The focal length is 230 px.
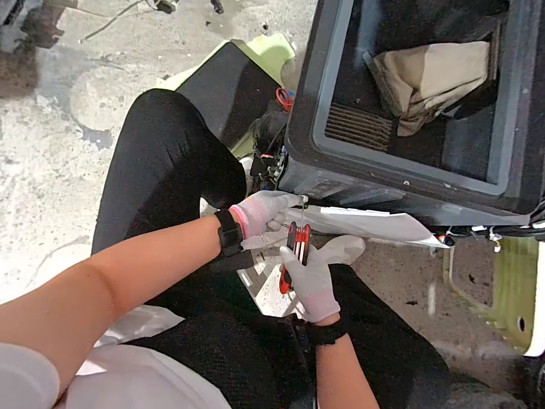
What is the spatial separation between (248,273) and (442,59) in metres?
0.791

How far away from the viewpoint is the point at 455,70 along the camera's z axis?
420 mm

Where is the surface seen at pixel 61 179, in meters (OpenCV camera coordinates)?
(-0.749, -0.087, 0.816)

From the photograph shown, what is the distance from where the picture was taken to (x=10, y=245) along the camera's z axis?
78.7 cm

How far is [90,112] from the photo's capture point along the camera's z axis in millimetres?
859

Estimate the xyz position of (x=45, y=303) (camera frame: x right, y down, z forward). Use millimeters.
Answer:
(-212, 92, 214)

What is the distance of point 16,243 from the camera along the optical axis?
786 mm

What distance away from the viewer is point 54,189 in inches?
31.99

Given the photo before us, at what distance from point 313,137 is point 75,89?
1.029 metres

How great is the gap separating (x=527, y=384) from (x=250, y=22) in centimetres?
171.9

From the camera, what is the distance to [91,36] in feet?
2.899

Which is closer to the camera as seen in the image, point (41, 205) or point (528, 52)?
point (528, 52)

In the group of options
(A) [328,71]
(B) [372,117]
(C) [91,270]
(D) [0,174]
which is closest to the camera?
(C) [91,270]

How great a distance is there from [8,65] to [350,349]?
1402 mm

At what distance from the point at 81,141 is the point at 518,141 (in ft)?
3.867

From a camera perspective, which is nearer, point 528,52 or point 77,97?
point 528,52

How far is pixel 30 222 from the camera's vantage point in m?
0.800

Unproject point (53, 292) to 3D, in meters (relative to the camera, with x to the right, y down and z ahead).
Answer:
(-0.211, 0.084, 0.221)

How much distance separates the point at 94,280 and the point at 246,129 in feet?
2.347

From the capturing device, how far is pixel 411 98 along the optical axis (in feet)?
1.575

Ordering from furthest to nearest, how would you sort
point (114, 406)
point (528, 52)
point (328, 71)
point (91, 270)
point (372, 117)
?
point (372, 117) → point (528, 52) → point (328, 71) → point (91, 270) → point (114, 406)

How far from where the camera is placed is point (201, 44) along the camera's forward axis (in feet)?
3.057

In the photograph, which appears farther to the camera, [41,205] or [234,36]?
[234,36]
